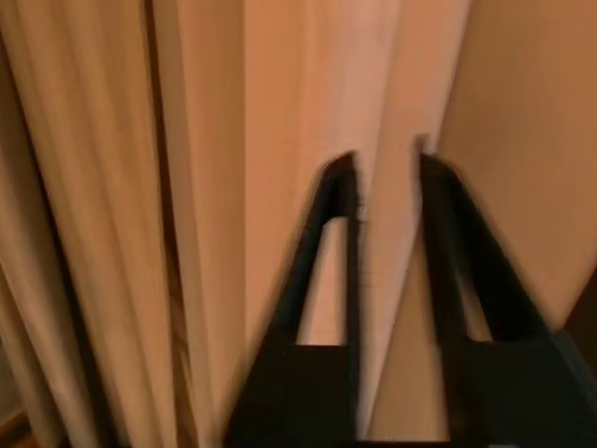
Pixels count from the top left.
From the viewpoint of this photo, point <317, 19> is 37cm away.
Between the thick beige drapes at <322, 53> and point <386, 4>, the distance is 5cm.
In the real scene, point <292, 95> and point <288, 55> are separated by 3cm, point to point.
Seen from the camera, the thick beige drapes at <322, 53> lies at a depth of 38cm.
